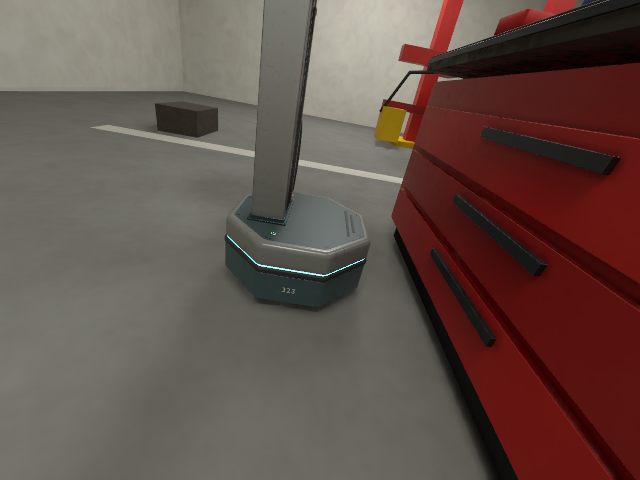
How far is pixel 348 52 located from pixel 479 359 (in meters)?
8.537

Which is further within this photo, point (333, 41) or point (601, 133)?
point (333, 41)

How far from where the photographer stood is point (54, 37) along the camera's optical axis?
13.382 feet

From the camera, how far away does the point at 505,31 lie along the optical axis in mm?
782

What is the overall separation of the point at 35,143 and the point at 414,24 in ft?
27.115

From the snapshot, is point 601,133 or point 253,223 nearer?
point 601,133

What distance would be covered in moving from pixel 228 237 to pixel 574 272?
96.8 centimetres

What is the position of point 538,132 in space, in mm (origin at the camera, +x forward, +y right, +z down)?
(618, 493, -242)

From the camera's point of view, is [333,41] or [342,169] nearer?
[342,169]

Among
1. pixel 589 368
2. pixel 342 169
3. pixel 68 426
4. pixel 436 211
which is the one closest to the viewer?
pixel 589 368

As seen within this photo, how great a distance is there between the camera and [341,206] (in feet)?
4.174

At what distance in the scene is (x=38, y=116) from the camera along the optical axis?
2.752 meters

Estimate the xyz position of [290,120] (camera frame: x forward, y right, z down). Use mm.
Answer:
(838, -90, -365)

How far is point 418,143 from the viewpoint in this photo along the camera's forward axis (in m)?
1.375

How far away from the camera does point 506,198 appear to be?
685 mm

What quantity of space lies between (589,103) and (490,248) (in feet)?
1.142

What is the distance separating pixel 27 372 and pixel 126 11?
24.145 ft

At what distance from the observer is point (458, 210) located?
35.35 inches

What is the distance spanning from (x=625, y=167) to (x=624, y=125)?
0.287ft

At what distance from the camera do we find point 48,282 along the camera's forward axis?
918mm

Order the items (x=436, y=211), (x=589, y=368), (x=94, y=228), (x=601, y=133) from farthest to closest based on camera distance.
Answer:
(x=94, y=228) > (x=436, y=211) > (x=601, y=133) > (x=589, y=368)

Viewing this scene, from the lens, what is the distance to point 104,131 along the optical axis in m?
2.684

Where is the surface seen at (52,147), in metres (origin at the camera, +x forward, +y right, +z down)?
(2.047, -1.998, -0.691)
